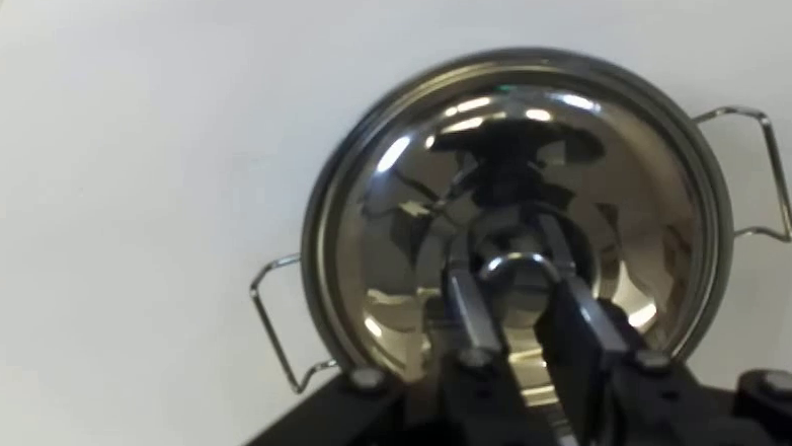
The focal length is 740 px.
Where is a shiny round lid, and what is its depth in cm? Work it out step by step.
Pixel: (525, 136)
Endpoints: (304, 230), (723, 188)
Apparent span = √((723 − 304)² + (230 − 188)²) = 421 px
Actual span ≈ 10.1 cm
Depth = focal length × actual span / apparent span = 740 × 10.1 / 421 = 17.8 cm
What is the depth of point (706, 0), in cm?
19.8
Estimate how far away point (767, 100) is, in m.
0.207
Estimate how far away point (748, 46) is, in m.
0.202
